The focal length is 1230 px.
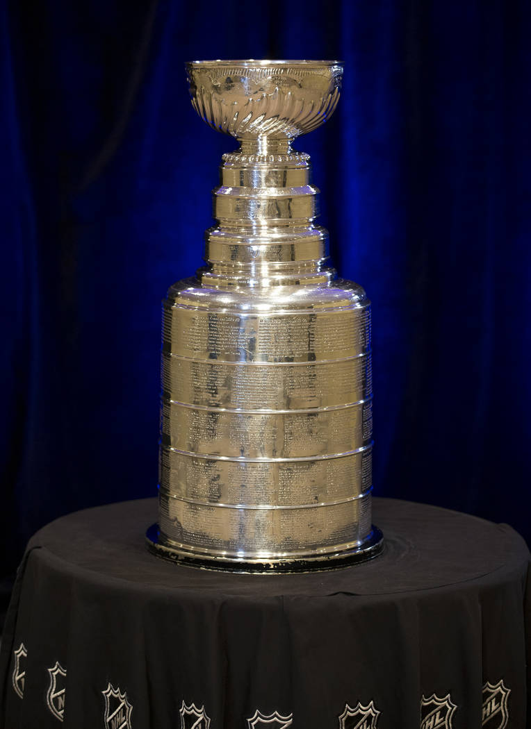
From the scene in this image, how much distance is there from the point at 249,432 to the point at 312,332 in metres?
0.22

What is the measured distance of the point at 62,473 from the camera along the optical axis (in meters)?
3.40

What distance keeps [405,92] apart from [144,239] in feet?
2.59

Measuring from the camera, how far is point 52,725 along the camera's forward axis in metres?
2.32

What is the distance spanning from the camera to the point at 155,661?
7.10 ft

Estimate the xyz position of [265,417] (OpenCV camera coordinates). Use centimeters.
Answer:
(0, 10, 228)

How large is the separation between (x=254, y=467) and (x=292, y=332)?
26 cm

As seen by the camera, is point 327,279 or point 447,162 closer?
point 327,279

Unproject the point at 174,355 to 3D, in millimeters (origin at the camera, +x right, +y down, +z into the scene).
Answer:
(-174, -17, 2357)

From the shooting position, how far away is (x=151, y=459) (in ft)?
11.2

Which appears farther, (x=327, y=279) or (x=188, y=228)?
(x=188, y=228)

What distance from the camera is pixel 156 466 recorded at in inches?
135

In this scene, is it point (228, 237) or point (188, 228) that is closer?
point (228, 237)

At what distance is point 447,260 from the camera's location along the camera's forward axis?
325cm

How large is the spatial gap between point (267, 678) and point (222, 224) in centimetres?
86

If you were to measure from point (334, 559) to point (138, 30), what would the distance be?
1566mm

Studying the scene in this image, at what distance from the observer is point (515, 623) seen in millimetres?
2291

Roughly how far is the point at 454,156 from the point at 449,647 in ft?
4.75

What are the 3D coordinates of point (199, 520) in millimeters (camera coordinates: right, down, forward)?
(-127, 298, 2355)

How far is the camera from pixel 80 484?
340 cm

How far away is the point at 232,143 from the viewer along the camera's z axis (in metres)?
3.26
